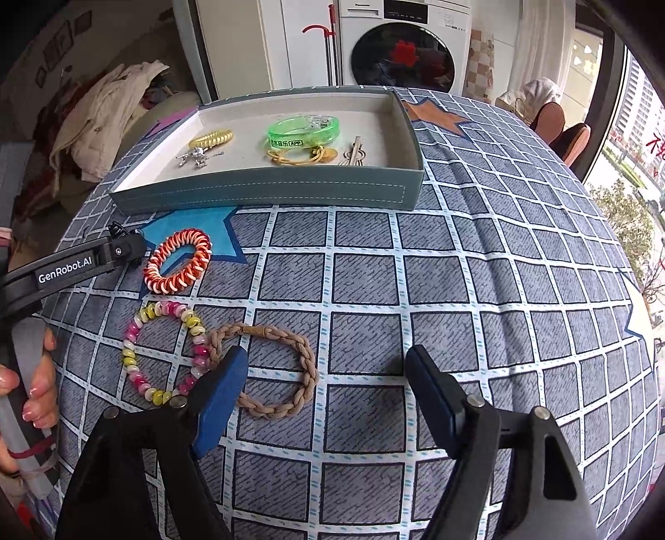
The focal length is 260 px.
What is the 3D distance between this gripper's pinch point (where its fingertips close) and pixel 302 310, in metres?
0.03

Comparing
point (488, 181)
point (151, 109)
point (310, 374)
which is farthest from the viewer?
point (151, 109)

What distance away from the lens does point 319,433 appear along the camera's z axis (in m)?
0.10

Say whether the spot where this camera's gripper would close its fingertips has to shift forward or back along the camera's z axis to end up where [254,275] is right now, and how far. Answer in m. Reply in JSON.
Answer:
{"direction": "forward", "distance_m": 0.025}

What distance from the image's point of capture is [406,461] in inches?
3.67

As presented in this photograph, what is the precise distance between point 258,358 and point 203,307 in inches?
1.99

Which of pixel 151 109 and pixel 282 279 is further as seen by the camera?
pixel 151 109

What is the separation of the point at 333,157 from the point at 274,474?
23.3cm

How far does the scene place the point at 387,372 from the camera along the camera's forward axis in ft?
0.39

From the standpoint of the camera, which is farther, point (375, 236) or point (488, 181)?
point (488, 181)

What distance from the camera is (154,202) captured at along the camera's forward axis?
0.19m

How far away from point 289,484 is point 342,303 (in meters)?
0.10

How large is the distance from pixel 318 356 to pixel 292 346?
0.01 m

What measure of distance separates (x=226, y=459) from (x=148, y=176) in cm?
30.0

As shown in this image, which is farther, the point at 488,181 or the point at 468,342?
the point at 488,181

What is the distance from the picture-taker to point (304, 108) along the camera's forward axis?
11.36 inches

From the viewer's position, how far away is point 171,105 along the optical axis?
0.71 meters

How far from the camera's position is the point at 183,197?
0.604 feet

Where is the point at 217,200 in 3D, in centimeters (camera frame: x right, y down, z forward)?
(-8.7, -6.8, 18.5)

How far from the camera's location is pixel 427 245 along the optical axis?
15.8cm

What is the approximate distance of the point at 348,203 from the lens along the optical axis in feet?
0.58

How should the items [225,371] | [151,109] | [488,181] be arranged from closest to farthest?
[225,371] < [488,181] < [151,109]

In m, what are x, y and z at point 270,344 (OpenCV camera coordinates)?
(-0.029, 0.032, 0.130)

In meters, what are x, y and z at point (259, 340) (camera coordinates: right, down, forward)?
(-0.035, 0.030, 0.131)

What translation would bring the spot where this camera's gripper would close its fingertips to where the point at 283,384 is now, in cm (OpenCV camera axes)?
(-2.2, 1.3, -1.0)

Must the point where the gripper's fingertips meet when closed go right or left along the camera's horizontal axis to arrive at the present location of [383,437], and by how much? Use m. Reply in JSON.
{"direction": "right", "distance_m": 0.026}

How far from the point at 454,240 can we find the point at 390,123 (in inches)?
7.44
